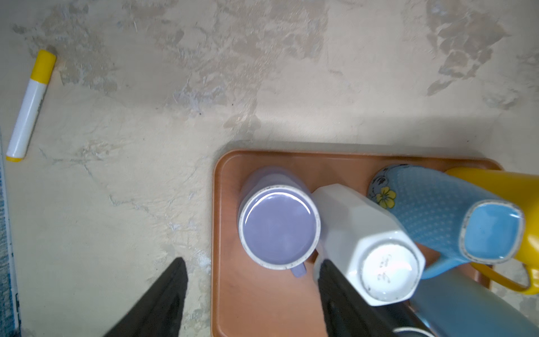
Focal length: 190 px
From the camera's view, the purple mug @ column 278, row 212 is on which side of the marker @ column 40, row 77: left or right? Answer: Right.
Should a hand pushing the handle @ column 444, row 263 toward the gripper rest on its right side, camera's view? Answer: Yes.
With only leftward moves allowed in the camera's view, which of the marker @ column 40, row 77 or the purple mug @ column 278, row 212 should be moved to close the gap between them? Answer: The purple mug.
If you counted objects on each side of the photo's vertical midline, which side's count, left or right, would include the handle @ column 444, row 263? Answer: Right.
